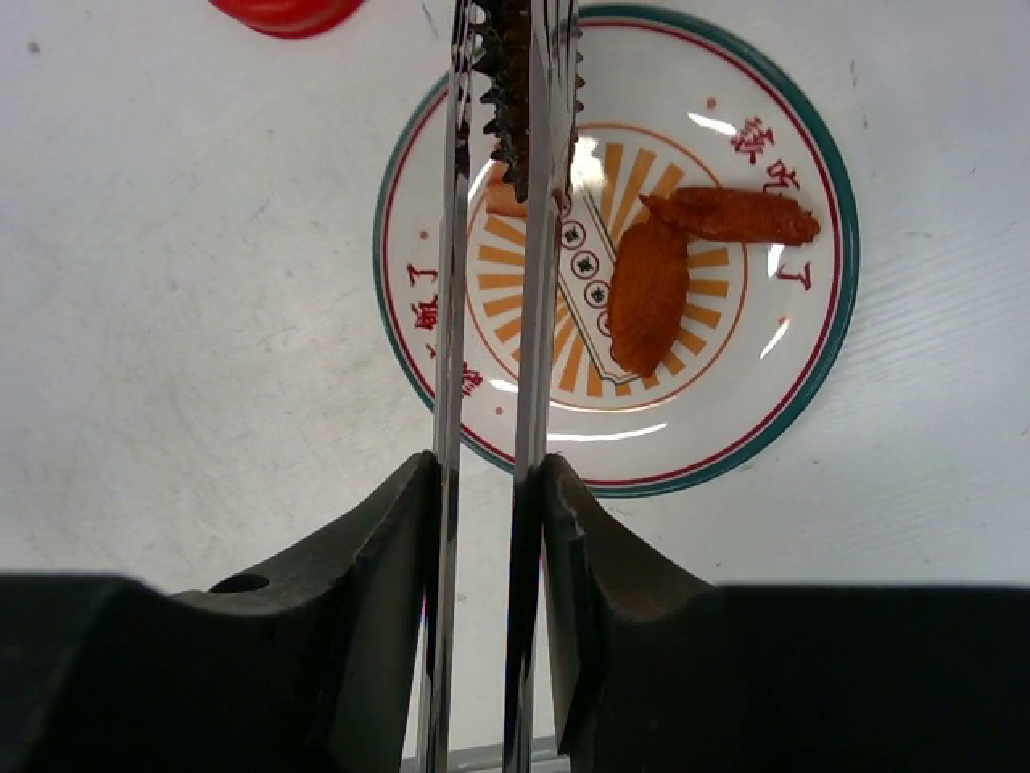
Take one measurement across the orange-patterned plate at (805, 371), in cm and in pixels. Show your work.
Real span ≈ 17.6 cm
Opposite edges: (694, 483), (723, 31)
Apparent span = √((723 − 694)² + (483 − 31)²) = 453 px
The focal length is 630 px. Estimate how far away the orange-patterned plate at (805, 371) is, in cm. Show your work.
Distance = focal length × real span ÷ apparent span = 630 × 17.6 ÷ 453 = 24.5 cm
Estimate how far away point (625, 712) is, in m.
0.051
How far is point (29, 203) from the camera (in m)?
0.370
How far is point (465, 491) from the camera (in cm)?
34.5
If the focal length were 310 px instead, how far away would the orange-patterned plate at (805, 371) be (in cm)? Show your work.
Distance = focal length × real span ÷ apparent span = 310 × 17.6 ÷ 453 = 12.0 cm
